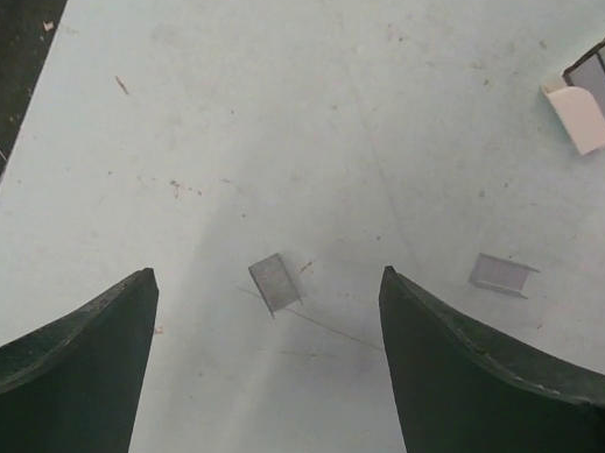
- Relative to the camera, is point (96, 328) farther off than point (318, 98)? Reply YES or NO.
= NO
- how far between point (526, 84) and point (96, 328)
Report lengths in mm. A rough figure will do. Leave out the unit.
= 178
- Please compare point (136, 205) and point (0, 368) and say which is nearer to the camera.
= point (0, 368)
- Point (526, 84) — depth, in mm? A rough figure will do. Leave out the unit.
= 198
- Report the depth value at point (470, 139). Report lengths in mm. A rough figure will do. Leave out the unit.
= 199
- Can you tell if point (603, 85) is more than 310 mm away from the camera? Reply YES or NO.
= NO
